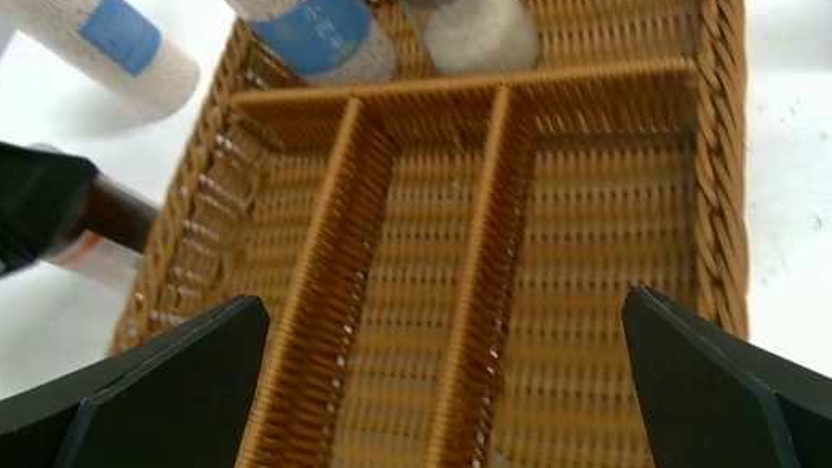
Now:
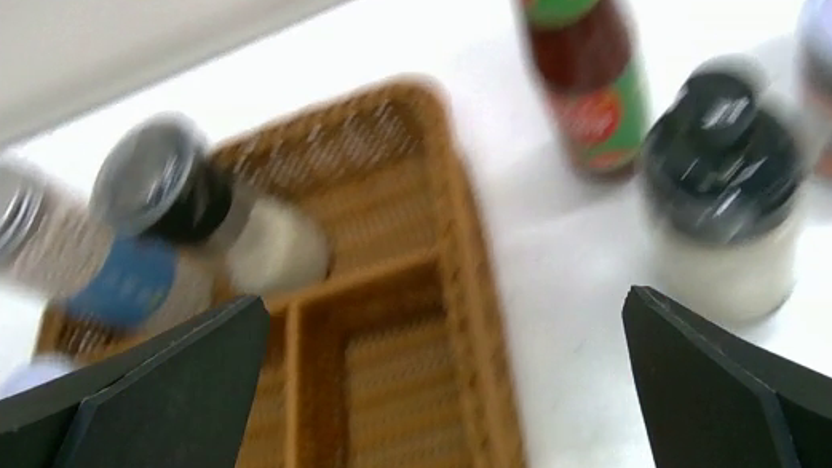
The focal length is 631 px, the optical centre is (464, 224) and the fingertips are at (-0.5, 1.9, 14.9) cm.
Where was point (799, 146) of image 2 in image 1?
out of view
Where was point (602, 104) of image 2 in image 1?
out of view
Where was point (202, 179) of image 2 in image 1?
out of view
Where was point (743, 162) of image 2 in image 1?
out of view
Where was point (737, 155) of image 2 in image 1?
out of view
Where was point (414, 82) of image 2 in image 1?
out of view
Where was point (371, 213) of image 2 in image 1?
[592, 20]
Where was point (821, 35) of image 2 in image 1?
out of view
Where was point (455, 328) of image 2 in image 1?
[701, 156]
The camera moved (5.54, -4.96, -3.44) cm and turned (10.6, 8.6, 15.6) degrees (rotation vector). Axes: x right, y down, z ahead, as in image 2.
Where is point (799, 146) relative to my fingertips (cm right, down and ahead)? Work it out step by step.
Match in image 1: out of view, so can't triangulate
Depth by eye ≈ 22.5 cm
Right of the camera ≈ 12.1 cm
Down from the camera ≈ -2.8 cm
From the fingertips = (right, down, depth) - fingertips = (12.1, -2.8, 22.5) - (-0.5, 1.9, 14.9) = (12.6, -4.7, 7.6) cm
Between the fingers? no
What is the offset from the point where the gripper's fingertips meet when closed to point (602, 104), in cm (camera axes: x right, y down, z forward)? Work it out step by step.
Match in image 1: out of view, so can't triangulate
Depth by eye ≈ 30.7 cm
Right of the camera = (x - centre x) * depth / focal length = (602 - 464) * 30.7 / 631 = 6.7 cm
Down from the camera = (y - centre y) * depth / focal length = (104 - 224) * 30.7 / 631 = -5.8 cm
From the fingertips = (right, down, depth) - fingertips = (6.7, -5.8, 30.7) - (-0.5, 1.9, 14.9) = (7.2, -7.7, 15.8) cm
Between the fingers? no
